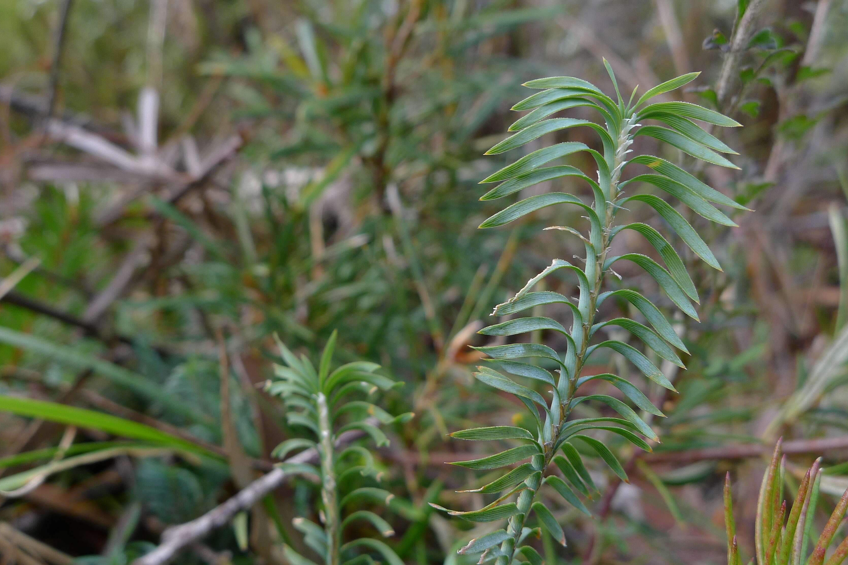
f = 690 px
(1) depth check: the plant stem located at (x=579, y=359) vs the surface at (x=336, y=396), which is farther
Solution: the surface at (x=336, y=396)
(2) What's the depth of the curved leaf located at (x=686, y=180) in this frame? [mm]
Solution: about 154 millimeters
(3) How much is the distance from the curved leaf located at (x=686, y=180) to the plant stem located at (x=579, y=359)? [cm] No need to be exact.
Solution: about 5 centimeters
